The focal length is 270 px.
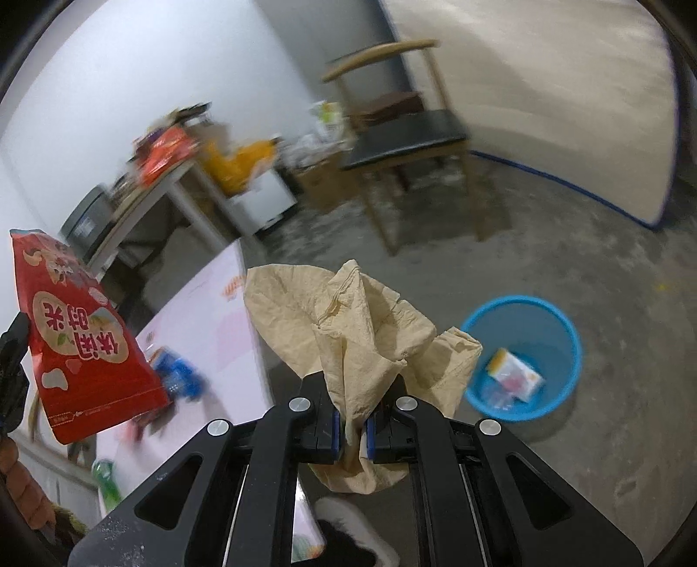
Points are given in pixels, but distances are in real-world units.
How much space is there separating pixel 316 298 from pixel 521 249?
2.899 ft

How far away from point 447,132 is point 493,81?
23.36 inches

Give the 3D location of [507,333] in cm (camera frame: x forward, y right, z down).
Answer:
(53.4, 34.4, 10.8)

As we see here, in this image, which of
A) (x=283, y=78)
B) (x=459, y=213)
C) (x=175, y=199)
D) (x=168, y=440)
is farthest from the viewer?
(x=283, y=78)

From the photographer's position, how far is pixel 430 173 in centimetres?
128.9

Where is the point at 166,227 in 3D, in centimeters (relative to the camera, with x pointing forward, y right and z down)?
(146.6, -129.9, -39.9)

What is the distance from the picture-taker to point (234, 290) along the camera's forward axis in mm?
423

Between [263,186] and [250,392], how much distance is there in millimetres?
1508

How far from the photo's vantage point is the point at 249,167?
150.2cm

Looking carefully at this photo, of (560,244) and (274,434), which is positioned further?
(560,244)

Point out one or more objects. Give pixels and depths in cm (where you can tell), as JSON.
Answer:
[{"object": "chair", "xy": [404, 135], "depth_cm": 73.3}, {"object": "paper bag", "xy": [365, 340]}, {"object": "floor", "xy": [609, 305]}, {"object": "basin", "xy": [520, 360], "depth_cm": 53.9}, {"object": "mattress", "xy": [544, 87]}]

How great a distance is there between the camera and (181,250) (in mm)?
1236

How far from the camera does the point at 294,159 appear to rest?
141.5cm

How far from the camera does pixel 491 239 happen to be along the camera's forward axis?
86.4cm

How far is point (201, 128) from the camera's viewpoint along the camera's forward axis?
140.0cm

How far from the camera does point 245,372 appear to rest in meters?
0.296

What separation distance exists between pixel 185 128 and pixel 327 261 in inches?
55.18

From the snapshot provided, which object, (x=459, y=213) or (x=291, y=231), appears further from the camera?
(x=291, y=231)
